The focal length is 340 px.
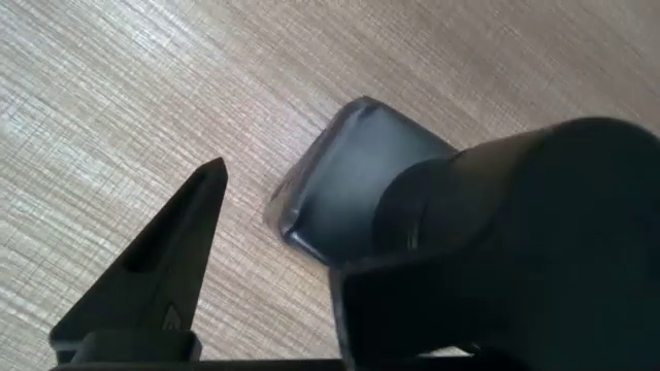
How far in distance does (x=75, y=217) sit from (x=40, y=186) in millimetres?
19

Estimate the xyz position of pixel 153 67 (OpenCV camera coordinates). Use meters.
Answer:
(-0.080, -0.053, 0.151)

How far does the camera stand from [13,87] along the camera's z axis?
140 millimetres

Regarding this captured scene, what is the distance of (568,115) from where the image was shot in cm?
19.6

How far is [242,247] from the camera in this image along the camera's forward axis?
0.155 m

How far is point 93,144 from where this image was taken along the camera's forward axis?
0.145 metres

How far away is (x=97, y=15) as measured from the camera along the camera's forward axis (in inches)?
5.81

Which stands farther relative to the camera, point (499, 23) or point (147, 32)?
point (499, 23)

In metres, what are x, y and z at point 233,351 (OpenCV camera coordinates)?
(-0.044, 0.077, 0.153)

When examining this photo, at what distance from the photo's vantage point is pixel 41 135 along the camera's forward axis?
0.141 m

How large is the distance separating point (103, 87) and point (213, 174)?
3.29 inches

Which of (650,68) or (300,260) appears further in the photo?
(650,68)

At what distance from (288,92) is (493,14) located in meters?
0.127

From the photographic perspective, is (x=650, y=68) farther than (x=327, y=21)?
Yes

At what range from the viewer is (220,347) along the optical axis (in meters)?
0.152

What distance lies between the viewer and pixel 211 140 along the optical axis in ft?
0.506

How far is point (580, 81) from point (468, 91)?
77mm

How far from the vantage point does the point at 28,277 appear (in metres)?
0.138

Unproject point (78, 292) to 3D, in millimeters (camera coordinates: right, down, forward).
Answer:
(-107, 46, 141)

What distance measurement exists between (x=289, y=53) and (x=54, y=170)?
11.6 centimetres

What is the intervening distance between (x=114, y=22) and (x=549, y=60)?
230 mm
